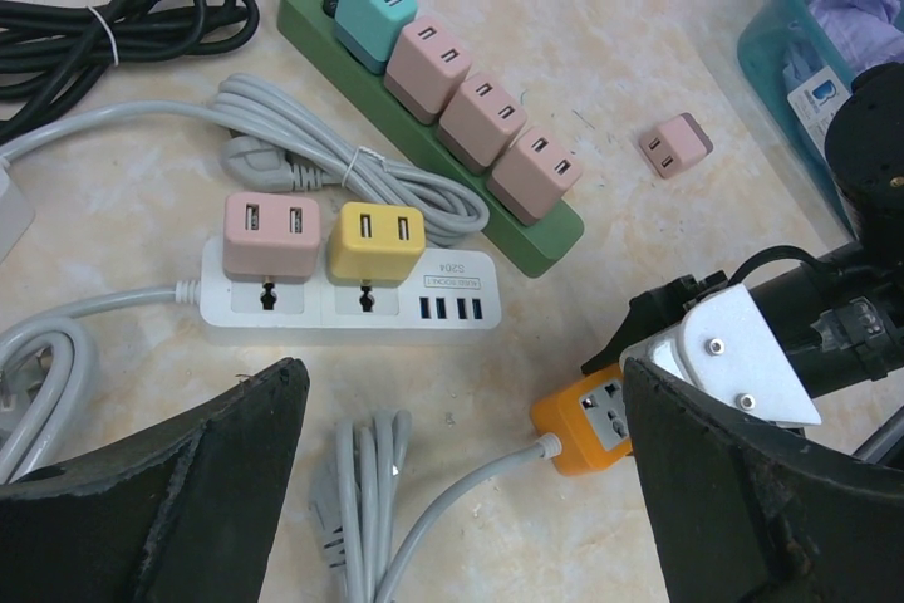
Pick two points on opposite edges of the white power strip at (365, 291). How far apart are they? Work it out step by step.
Real size ~ 15.6 cm
Endpoints: (201, 291), (497, 291)
Size in the image = 497 - 201 = 296 px
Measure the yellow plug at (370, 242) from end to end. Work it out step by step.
Real size ~ 4.4 cm
Endpoints: (329, 240), (425, 246)
Size in the image = sqrt((425 - 329)**2 + (246 - 240)**2) = 96 px
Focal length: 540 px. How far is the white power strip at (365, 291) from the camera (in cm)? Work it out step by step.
Distance from the camera = focal length * real size / size in the image = 540 * 15.6 / 296 = 28.5 cm
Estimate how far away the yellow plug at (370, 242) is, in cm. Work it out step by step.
Distance from the camera = focal length * real size / size in the image = 540 * 4.4 / 96 = 24.8 cm
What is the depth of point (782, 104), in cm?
54.1
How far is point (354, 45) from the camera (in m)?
0.329
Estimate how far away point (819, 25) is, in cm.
49.2
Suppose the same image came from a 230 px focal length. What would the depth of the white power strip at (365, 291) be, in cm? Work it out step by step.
Distance from the camera = focal length * real size / size in the image = 230 * 15.6 / 296 = 12.1 cm
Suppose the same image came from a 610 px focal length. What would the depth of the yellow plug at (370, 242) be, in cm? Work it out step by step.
Distance from the camera = focal length * real size / size in the image = 610 * 4.4 / 96 = 28.0 cm
